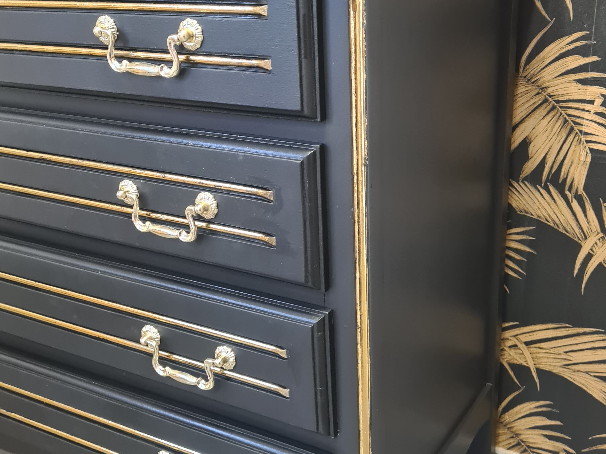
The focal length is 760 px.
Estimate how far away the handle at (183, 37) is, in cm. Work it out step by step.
Edges: (94, 34), (203, 37)
Real size ~ 9.7 cm
Apparent size = sqrt((203 - 94)**2 + (37 - 34)**2) = 109 px
Distance = focal length * real size / apparent size = 760 * 9.7 / 109 = 67.6 cm
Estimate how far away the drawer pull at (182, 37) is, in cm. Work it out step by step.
Edges: (93, 32), (203, 35)
Real size ~ 9.8 cm
Apparent size = sqrt((203 - 93)**2 + (35 - 32)**2) = 110 px
Distance = focal length * real size / apparent size = 760 * 9.8 / 110 = 67.7 cm
